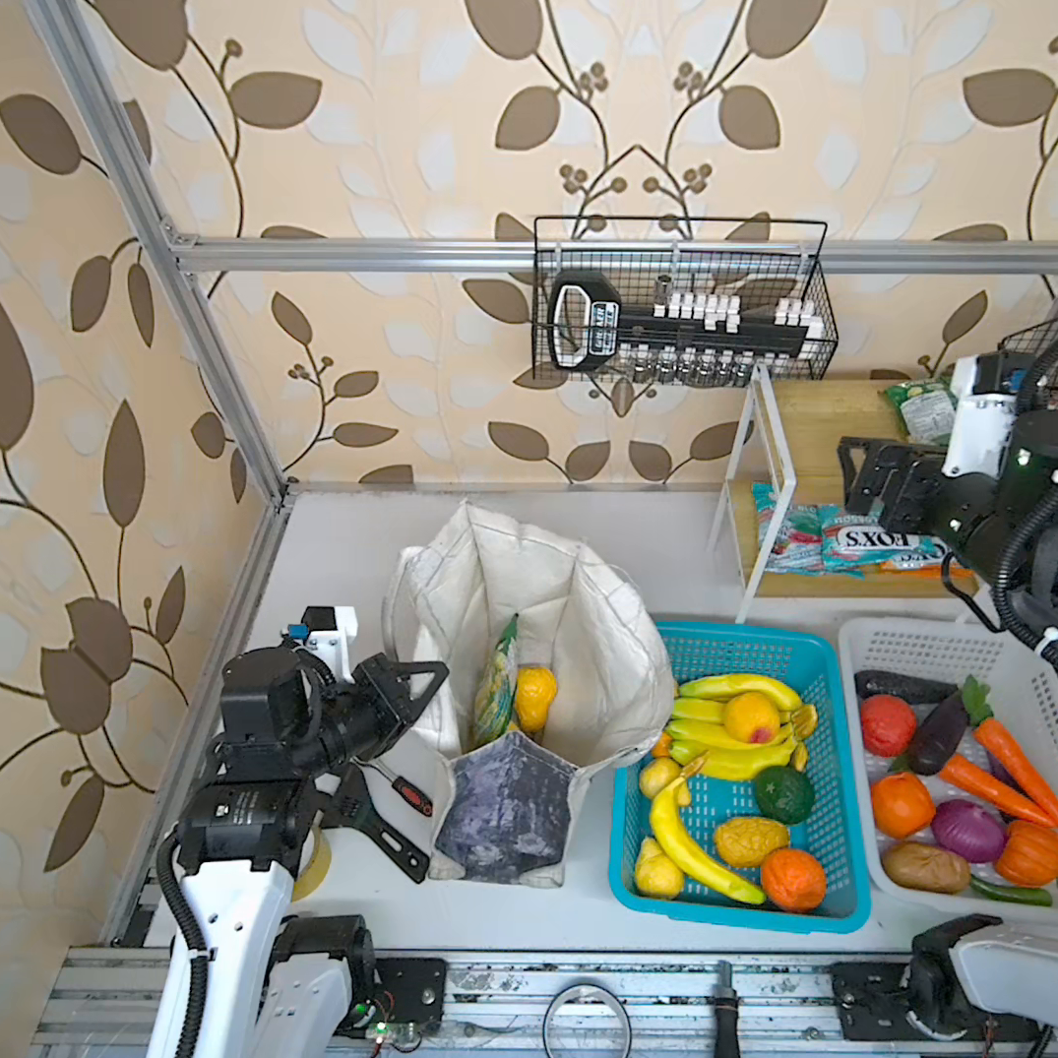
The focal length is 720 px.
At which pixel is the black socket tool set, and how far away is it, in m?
(686, 340), 0.848 m
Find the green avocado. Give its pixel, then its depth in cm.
(784, 793), 83.1 cm
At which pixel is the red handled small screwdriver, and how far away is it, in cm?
(403, 787), 89.2 cm
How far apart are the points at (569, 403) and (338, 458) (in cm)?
40.3
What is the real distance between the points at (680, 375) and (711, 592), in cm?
34.8
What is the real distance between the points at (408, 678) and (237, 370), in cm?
65.3
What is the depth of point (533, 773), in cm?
69.6
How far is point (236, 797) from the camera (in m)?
0.53
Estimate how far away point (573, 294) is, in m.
0.82
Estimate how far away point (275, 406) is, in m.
1.15
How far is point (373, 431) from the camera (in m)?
1.18
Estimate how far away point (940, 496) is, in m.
0.55
